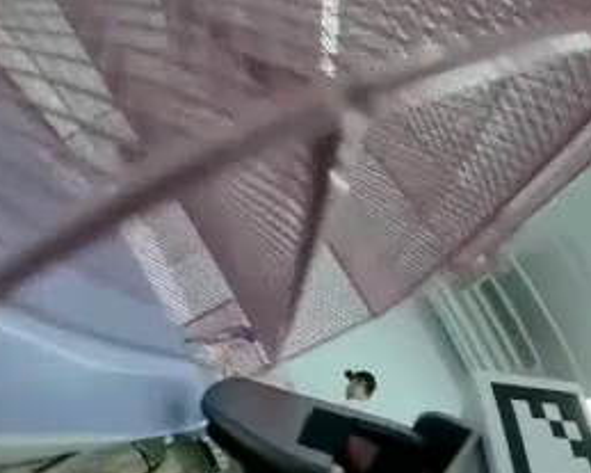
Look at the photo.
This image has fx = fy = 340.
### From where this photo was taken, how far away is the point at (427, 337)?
11 ft

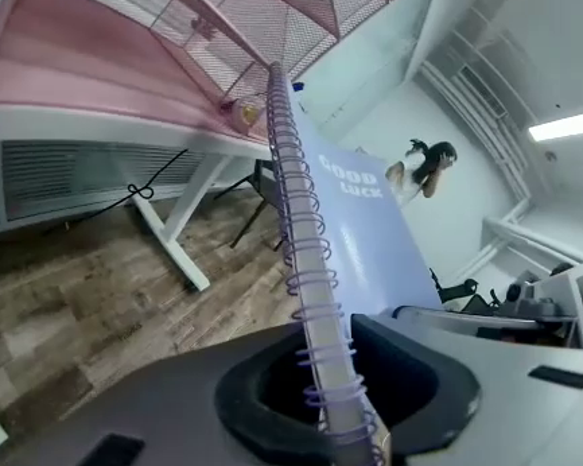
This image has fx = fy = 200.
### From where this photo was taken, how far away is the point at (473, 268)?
8 ft

